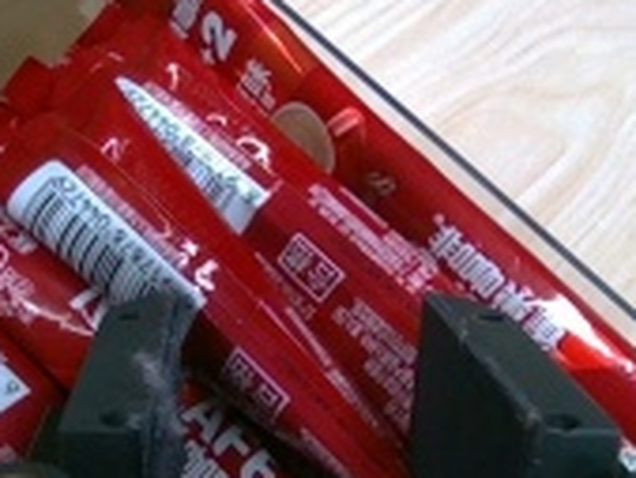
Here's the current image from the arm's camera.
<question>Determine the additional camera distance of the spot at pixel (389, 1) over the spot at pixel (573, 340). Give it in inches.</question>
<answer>roughly 5.6 inches</answer>
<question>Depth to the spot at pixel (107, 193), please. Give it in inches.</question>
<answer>roughly 4.4 inches</answer>
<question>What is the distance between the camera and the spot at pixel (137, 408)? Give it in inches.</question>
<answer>roughly 2.7 inches</answer>
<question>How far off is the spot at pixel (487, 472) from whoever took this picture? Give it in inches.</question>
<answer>roughly 3.0 inches</answer>
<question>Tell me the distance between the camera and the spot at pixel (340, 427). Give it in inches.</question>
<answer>roughly 3.7 inches</answer>
